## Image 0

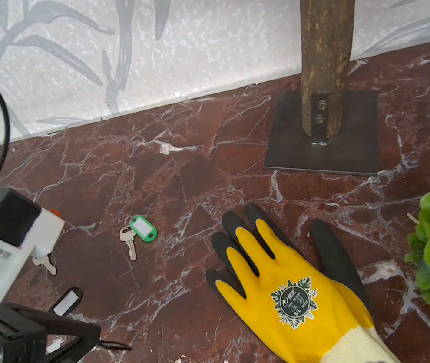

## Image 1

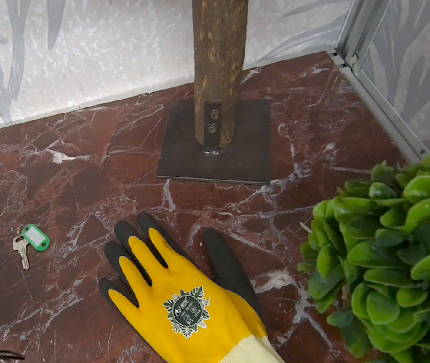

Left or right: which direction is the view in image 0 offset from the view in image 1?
left
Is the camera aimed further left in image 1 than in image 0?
no
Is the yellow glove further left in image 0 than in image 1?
no
